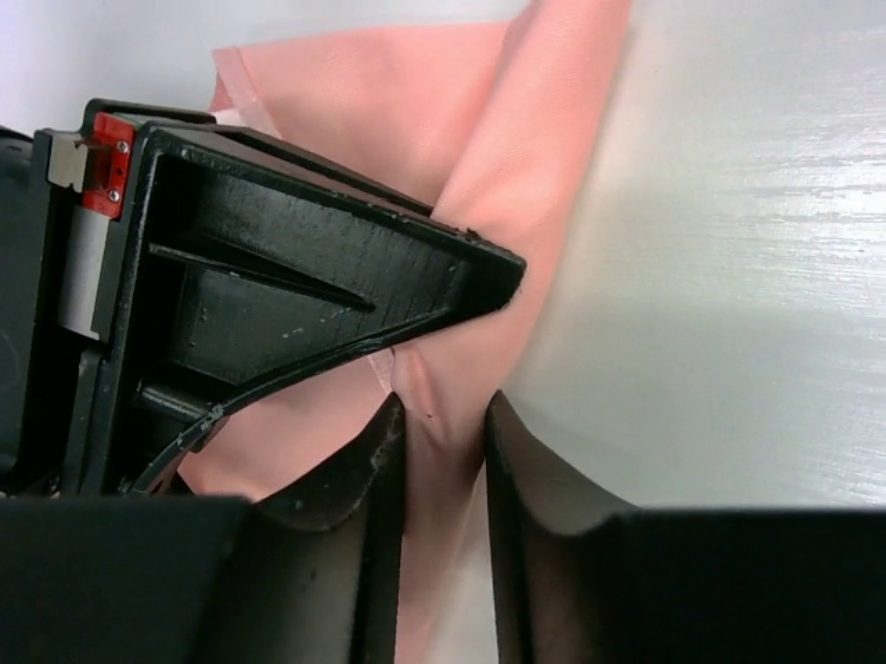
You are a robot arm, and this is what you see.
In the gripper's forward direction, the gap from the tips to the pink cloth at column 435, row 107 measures 2.9 inches.
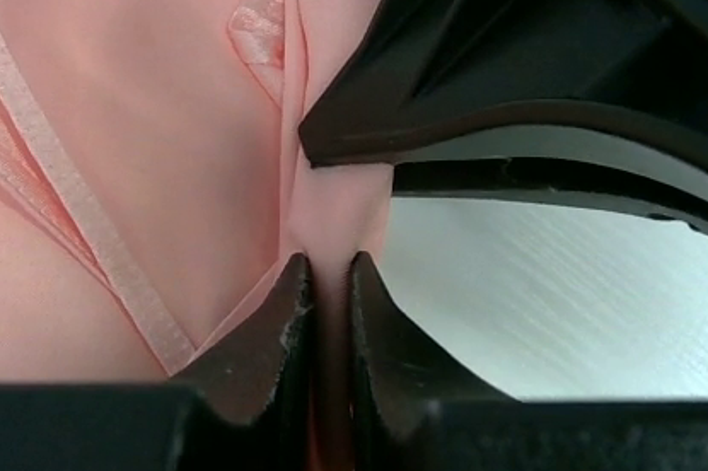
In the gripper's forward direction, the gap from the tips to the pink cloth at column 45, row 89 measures 1.7 inches.
